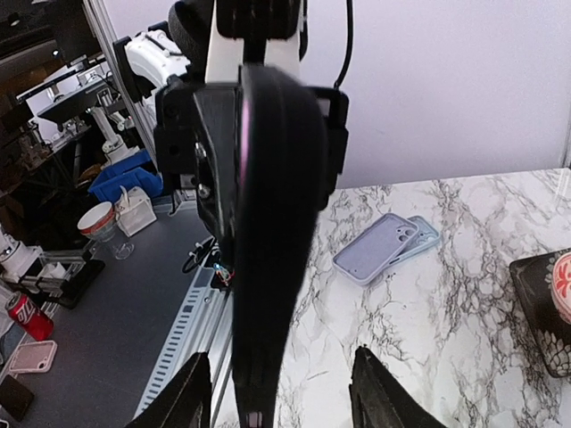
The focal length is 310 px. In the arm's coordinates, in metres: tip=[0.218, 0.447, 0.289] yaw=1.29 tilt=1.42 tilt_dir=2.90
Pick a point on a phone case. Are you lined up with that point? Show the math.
Phone case: pixel (361, 260)
Spot straight below the gripper: below the image
Gap right in the image: about 0.069 m
Gap up in the image: about 0.289 m
Image right, in the arm's axes = (cos(yaw), sin(yaw)) = (cos(1.29), sin(1.29)) = (0.277, 0.961)
Image up, in the arm's axes = (-sin(yaw), cos(yaw)) = (-0.961, 0.277)
Move = gap right * image right + gap up * image up = 0.069 * (0.277, 0.961) + 0.289 * (-0.961, 0.277) = (-0.259, 0.146) m
Target = tip + move = (0.218, 0.447) + (-0.259, 0.146) = (-0.041, 0.593) m
Length of the move = sqrt((-0.259)^2 + 0.146^2) = 0.297 m
Lined up (within 0.02 m)? 0.297 >= 0.02, so no
